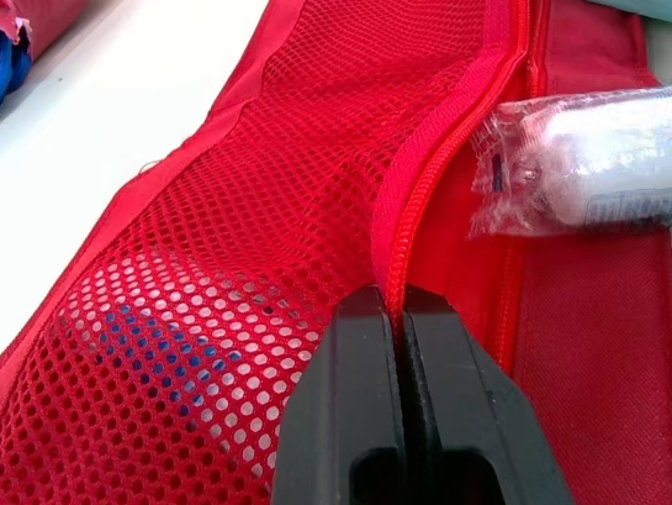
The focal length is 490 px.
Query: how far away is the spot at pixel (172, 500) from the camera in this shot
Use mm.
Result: approx. 91 millimeters
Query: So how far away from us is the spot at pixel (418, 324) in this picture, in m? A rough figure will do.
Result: approx. 0.07 meters
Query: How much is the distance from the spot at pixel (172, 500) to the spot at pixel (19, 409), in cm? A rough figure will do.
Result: approx. 5 centimeters
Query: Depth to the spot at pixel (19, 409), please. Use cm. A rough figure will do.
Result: approx. 11 centimeters
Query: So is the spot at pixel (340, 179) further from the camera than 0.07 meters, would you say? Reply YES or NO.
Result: YES
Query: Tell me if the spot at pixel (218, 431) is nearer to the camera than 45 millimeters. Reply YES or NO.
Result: NO
